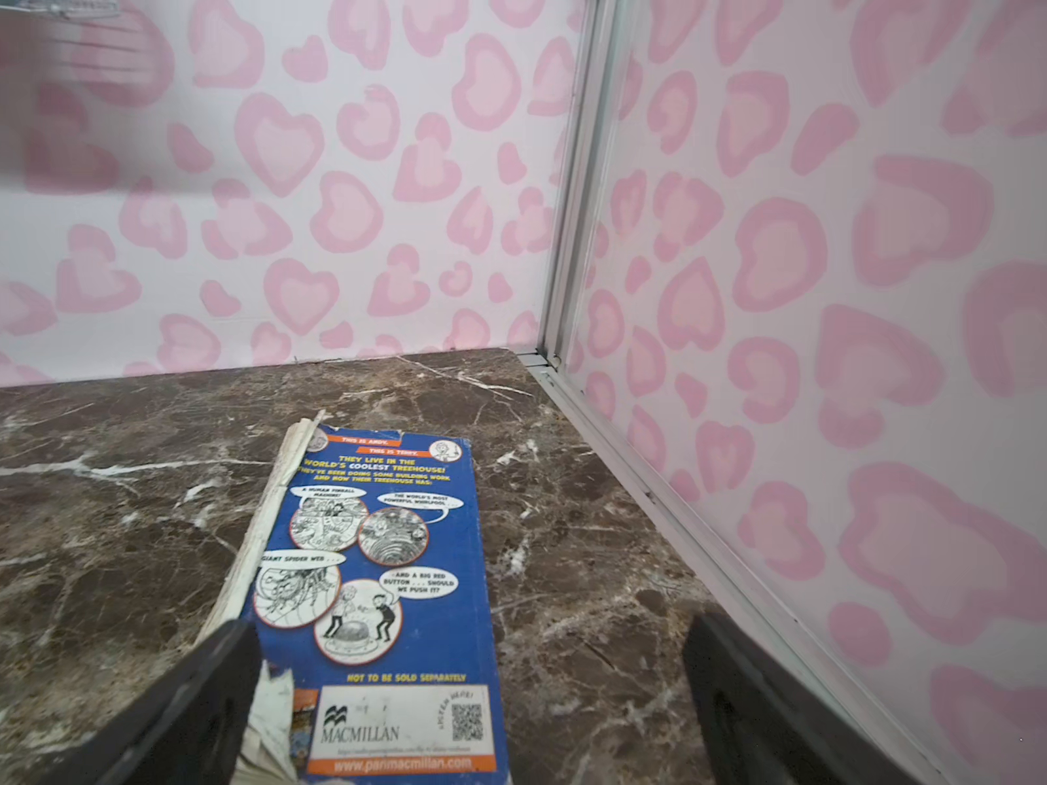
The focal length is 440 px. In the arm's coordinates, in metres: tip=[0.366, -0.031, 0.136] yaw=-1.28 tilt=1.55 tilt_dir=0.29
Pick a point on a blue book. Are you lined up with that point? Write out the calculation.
Blue book: pixel (367, 609)
Spot straight below the gripper: below the picture
Error right in the picture: about -0.043 m
Error up in the picture: about 0.077 m
Picture right, in the arm's axes = (cos(yaw), sin(yaw)) = (cos(-1.28), sin(-1.28)) = (0.287, -0.958)
Picture up, in the arm's axes = (-sin(yaw), cos(yaw)) = (0.958, 0.287)
Move = error right * picture right + error up * picture up = -0.043 * (0.287, -0.958) + 0.077 * (0.958, 0.287) = (0.061, 0.063) m
New position = tip + move = (0.366, -0.031) + (0.061, 0.063) = (0.427, 0.032) m
Length of the move = sqrt(0.061^2 + 0.063^2) = 0.088 m
Lined up (within 0.02 m)? 0.088 >= 0.02, so no
